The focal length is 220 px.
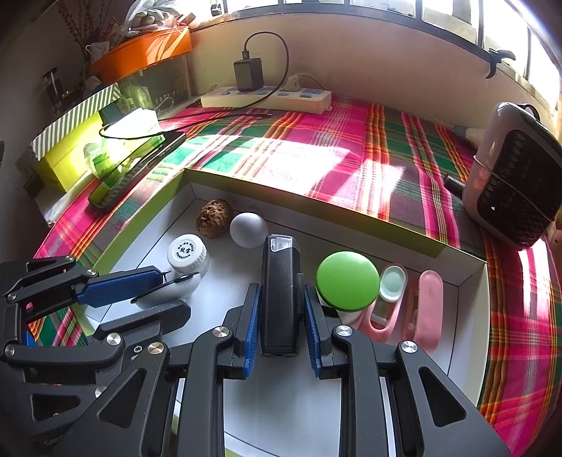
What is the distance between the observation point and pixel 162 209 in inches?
6.19

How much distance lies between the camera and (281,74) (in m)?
0.379

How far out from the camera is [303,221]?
147mm

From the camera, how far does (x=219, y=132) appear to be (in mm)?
282

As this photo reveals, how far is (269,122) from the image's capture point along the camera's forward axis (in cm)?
28.8

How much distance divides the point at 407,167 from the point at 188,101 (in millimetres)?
519

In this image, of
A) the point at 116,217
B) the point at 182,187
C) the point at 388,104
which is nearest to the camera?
the point at 182,187

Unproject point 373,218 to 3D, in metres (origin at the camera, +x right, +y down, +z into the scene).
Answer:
(0.056, -0.010, 0.120)

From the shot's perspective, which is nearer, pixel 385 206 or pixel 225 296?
pixel 225 296

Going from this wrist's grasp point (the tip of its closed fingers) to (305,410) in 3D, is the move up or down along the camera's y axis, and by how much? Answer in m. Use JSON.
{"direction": "down", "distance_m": 0.057}

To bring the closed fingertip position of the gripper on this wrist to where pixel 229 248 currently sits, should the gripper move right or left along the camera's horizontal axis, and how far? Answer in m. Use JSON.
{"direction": "left", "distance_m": 0.037}

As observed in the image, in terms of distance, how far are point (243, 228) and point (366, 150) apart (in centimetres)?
18.6

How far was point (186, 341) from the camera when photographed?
11.4cm

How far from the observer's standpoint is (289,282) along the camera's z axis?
108 mm

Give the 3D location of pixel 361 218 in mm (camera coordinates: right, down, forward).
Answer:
(50, -11, 123)

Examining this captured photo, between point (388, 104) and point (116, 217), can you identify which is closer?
point (116, 217)

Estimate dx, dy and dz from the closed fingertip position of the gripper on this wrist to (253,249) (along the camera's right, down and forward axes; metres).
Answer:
(-0.020, -0.027, 0.023)

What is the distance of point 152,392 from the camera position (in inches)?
1.77

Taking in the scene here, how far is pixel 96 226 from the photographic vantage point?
18.6 centimetres

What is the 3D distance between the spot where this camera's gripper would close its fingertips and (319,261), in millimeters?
36

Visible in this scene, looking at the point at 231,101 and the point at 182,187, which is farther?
the point at 231,101

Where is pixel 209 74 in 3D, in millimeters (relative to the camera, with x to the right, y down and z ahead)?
(-179, -414, 421)

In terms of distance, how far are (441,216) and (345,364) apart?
178 mm

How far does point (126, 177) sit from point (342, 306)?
0.287 meters

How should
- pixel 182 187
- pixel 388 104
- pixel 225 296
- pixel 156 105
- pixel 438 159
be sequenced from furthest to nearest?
pixel 156 105 > pixel 388 104 > pixel 438 159 > pixel 182 187 > pixel 225 296

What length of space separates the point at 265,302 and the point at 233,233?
59 millimetres

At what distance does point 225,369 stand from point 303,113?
0.346 meters
